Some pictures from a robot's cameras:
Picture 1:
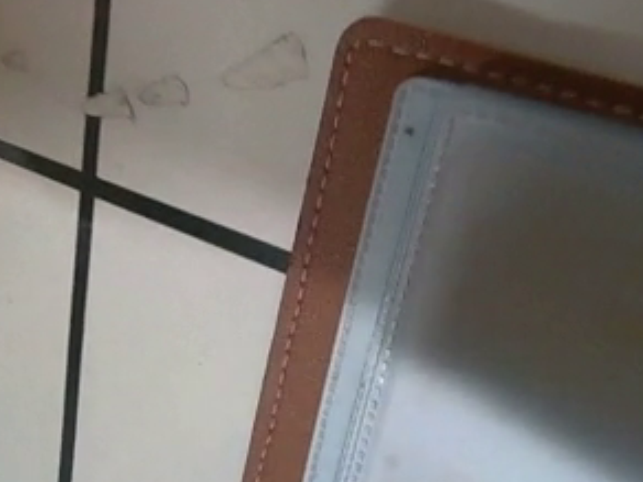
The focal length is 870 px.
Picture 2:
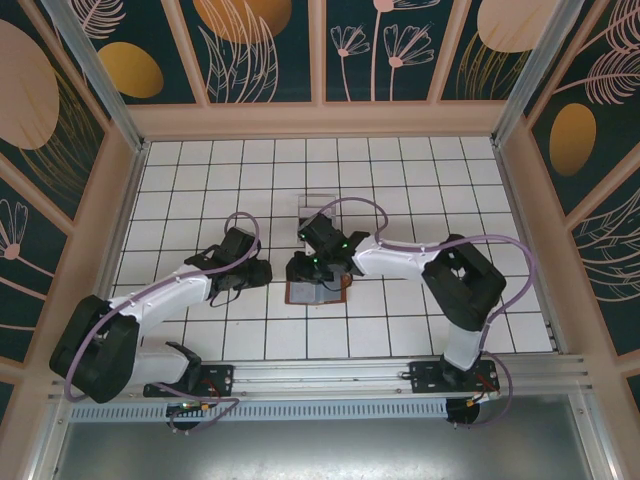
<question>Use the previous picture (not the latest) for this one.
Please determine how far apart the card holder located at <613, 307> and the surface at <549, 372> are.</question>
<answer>1.2 cm</answer>
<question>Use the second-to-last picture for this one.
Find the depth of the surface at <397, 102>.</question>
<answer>11.5 cm</answer>
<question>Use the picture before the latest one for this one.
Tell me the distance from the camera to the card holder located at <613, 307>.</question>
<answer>10.5 cm</answer>
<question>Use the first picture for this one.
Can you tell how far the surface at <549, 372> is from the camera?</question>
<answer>11.0 cm</answer>
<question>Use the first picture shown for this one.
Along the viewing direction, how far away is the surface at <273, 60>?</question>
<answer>13.1 cm</answer>
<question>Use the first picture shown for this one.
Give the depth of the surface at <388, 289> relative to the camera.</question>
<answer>11.9 cm</answer>
